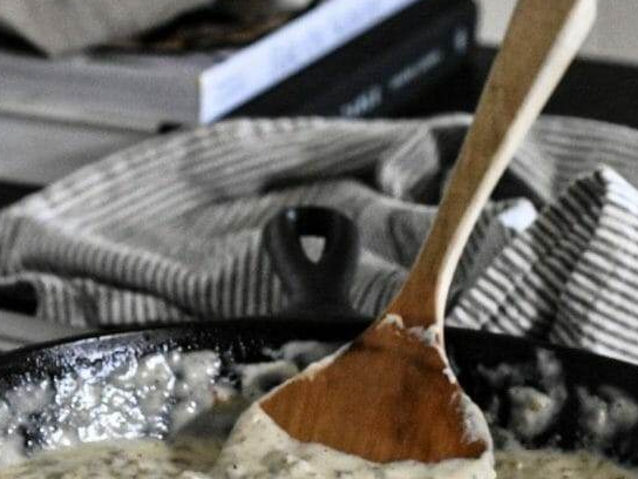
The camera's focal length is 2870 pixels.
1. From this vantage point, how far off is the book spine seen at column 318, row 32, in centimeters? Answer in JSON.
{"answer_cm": 183.3}
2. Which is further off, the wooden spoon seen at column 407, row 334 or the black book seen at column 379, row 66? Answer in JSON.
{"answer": "black book"}
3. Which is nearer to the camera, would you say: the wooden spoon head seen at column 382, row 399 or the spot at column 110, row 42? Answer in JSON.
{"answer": "wooden spoon head seen at column 382, row 399"}
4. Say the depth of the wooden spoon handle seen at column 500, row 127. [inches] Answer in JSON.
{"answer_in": 54.0}
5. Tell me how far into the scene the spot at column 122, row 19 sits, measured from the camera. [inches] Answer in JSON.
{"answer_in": 69.4}
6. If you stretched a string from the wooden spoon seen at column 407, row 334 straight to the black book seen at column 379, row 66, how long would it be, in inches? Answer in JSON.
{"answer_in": 21.7}
